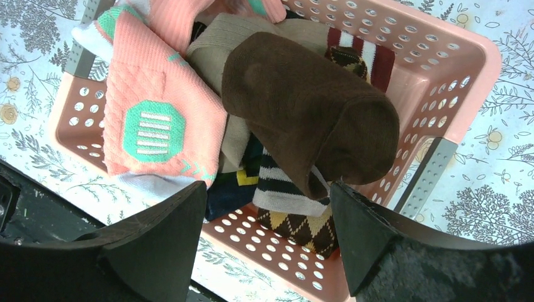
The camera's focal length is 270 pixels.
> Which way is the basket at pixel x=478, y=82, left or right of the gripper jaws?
right
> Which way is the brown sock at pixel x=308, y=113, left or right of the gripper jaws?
right
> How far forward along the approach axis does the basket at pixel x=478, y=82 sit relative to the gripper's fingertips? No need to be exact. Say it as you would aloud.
sixty millimetres
